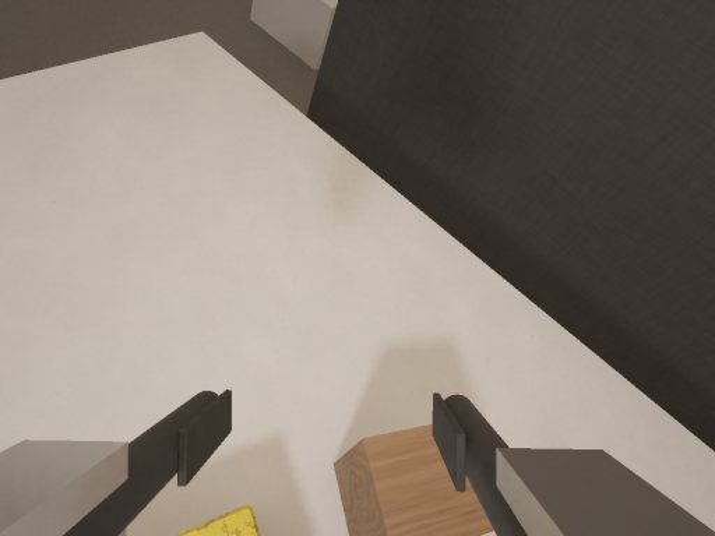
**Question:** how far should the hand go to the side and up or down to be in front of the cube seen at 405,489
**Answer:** 3.3 centimetres right and 6.8 centimetres down

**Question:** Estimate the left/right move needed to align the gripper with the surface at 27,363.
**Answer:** 19.1 centimetres left

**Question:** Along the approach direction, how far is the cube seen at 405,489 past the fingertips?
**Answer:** ~8.9 centimetres

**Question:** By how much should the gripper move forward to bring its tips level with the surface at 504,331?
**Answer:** ~25.6 centimetres

